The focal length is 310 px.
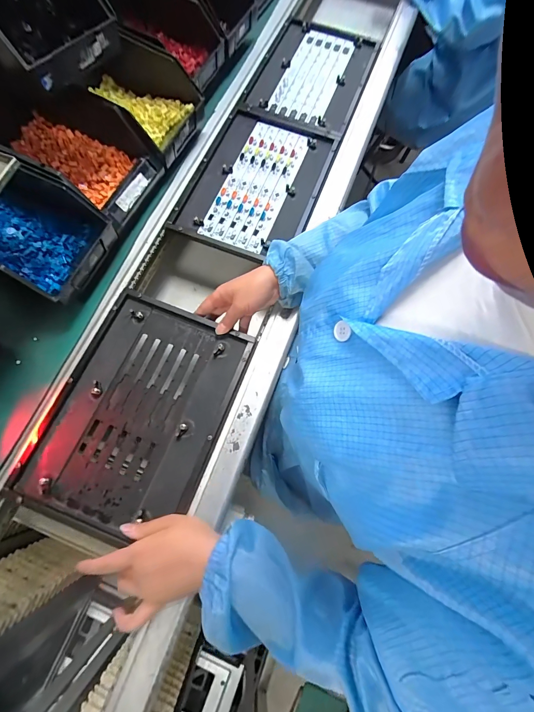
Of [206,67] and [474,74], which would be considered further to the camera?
[474,74]

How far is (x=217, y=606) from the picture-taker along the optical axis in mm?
319

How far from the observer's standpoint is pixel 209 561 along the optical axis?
0.347m

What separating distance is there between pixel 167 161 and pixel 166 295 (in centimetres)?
23.8

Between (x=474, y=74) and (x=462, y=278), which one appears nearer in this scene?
(x=462, y=278)

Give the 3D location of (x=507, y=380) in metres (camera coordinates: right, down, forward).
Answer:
(0.132, 0.013, 0.169)

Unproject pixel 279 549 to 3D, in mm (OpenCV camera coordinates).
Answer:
(15, 235, 374)

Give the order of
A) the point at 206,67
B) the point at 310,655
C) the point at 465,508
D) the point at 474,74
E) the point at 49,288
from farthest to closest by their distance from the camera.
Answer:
the point at 474,74, the point at 206,67, the point at 49,288, the point at 310,655, the point at 465,508

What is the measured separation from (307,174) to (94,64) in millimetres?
371

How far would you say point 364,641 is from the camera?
29.2 centimetres

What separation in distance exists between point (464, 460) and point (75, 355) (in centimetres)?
50.3

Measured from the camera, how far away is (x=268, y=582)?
34.5 cm

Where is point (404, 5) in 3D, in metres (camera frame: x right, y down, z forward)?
(0.358, -0.916, 0.803)

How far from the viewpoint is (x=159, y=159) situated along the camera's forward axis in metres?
0.533

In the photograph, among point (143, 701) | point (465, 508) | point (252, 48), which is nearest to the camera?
point (465, 508)

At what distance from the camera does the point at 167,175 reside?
555 millimetres

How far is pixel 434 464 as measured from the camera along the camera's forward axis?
20.3 cm

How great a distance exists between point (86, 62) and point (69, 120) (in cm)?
11.3

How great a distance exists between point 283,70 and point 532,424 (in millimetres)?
881

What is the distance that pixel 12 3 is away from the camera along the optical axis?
0.458m

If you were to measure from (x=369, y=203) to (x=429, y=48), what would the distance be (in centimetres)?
114.8

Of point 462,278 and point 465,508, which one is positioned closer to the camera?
point 465,508

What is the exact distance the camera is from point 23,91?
47.7 centimetres
